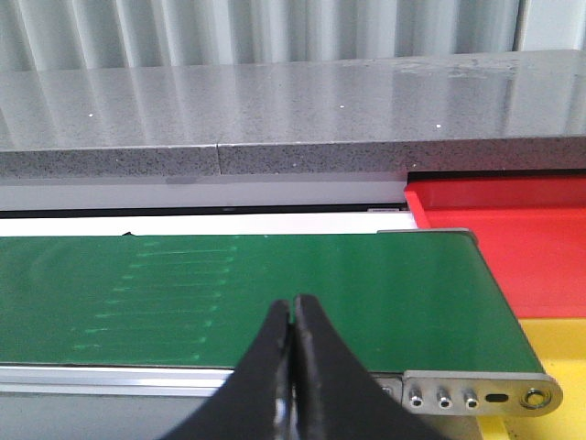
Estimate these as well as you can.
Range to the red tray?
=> Maybe 18.9 inches.
